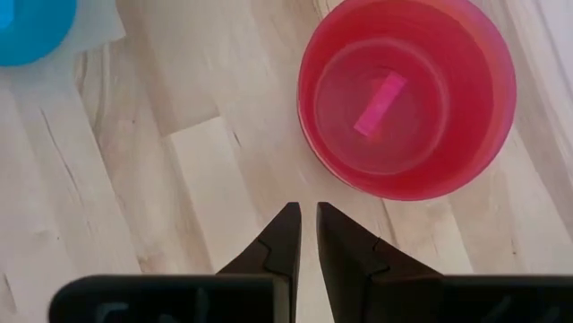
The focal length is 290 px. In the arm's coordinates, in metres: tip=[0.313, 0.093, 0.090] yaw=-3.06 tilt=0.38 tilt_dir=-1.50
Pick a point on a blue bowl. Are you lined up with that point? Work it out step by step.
Blue bowl: pixel (37, 21)
Going straight down, the gripper lands at: (299, 192)
Gap right in the picture ≈ -0.190 m
Gap up in the picture ≈ 0.124 m
Picture right, in the arm's axes = (cos(yaw), sin(yaw)) = (cos(-3.06), sin(-3.06)) = (-0.997, -0.082)
Picture up, in the arm's axes = (-sin(yaw), cos(yaw)) = (0.082, -0.997)
Move = gap right × picture right + gap up × picture up = -0.190 × (-0.997, -0.082) + 0.124 × (0.082, -0.997) = (0.200, -0.108) m
New position = tip + move = (0.313, 0.093) + (0.200, -0.108) = (0.513, -0.015) m
Distance to move = √(0.200² + (-0.108)²) = 0.227 m
Lined up (within 0.02 m)? 0.227 ≥ 0.02, so no
